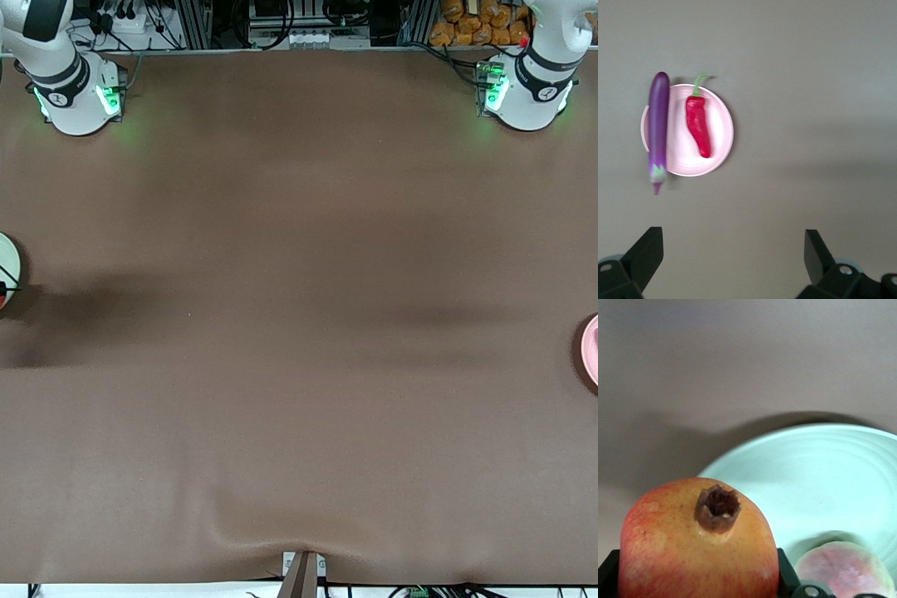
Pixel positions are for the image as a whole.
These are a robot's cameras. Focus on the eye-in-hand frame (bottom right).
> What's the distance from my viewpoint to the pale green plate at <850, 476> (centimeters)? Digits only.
23.1
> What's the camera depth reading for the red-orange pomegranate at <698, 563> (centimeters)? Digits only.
10.8
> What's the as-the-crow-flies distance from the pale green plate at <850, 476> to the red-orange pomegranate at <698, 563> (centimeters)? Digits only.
15.8
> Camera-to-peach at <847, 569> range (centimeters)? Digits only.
22.4
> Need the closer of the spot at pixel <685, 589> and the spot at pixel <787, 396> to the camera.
spot at pixel <685, 589>
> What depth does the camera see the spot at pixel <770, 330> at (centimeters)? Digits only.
18.1
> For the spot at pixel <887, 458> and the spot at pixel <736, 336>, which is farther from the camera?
spot at pixel <887, 458>
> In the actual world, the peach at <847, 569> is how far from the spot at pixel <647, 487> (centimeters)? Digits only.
16.8
